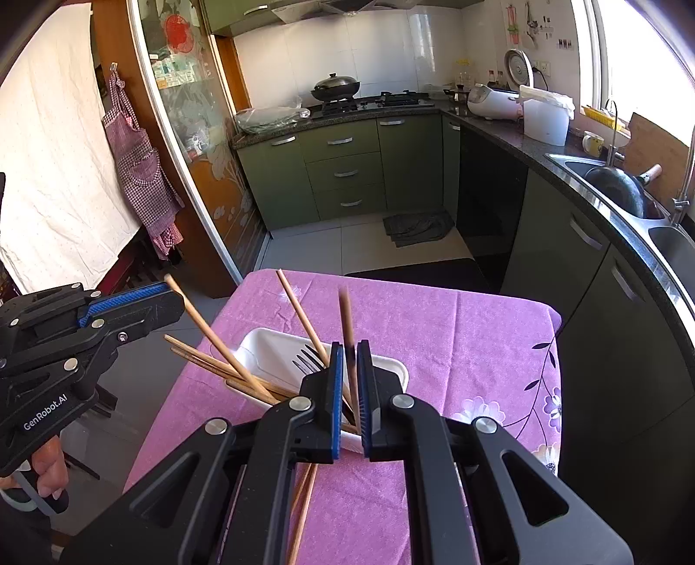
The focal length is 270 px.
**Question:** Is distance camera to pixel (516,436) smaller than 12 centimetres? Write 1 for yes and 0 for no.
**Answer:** 0

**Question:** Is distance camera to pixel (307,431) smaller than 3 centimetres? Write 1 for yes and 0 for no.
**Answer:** 0

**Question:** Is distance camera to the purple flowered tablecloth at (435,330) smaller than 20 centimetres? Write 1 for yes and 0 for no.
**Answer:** 0

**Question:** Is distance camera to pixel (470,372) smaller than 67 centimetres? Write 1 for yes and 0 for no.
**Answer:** 1

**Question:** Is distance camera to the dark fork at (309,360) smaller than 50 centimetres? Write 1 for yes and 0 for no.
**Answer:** 1

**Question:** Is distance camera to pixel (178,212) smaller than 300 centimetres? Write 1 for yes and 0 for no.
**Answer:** 1

